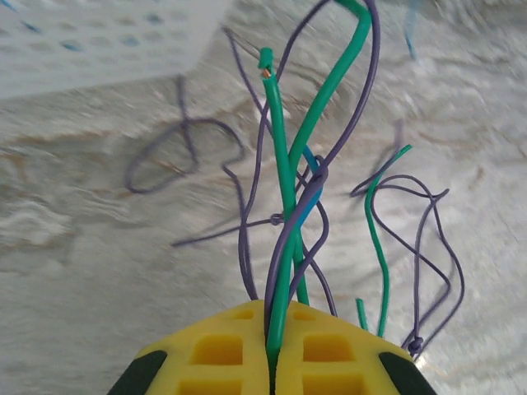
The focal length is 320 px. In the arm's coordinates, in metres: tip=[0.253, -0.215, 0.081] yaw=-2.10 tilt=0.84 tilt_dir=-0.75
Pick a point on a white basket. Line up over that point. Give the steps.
White basket: at (59, 44)
Where the gripper would land: (239, 320)
Offset right in the picture ≈ -0.104 m
Offset up in the picture ≈ 0.138 m
Picture right, in the arm's axes = (cos(yaw), sin(yaw)) = (cos(-2.10), sin(-2.10)) = (-0.505, -0.863)
Picture up, in the arm's axes = (-sin(yaw), cos(yaw)) = (0.863, -0.505)
Move = offset right × picture right + offset up × picture up = -0.104 × (-0.505, -0.863) + 0.138 × (0.863, -0.505) = (0.172, 0.020) m
Target = tip + move = (0.253, -0.215) + (0.172, 0.020) = (0.425, -0.195) m
Length of the move = √(0.172² + 0.020²) = 0.173 m
Already lined up (within 0.02 m)? 0.173 ≥ 0.02, so no
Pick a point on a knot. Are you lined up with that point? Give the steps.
Knot: at (416, 345)
Where the gripper would land: (239, 320)
Offset right in the picture ≈ 0.095 m
Offset up in the picture ≈ -0.013 m
Picture right, in the arm's axes = (cos(yaw), sin(yaw)) = (cos(-2.10), sin(-2.10)) = (-0.505, -0.863)
Picture up, in the arm's axes = (-sin(yaw), cos(yaw)) = (0.863, -0.505)
Move = offset right × picture right + offset up × picture up = 0.095 × (-0.505, -0.863) + (-0.013) × (0.863, -0.505) = (-0.059, -0.075) m
Target = tip + move = (0.253, -0.215) + (-0.059, -0.075) = (0.194, -0.290) m
Length of the move = √((-0.059)² + (-0.075)²) = 0.095 m
Lined up (within 0.02 m)? 0.095 ≥ 0.02, so no
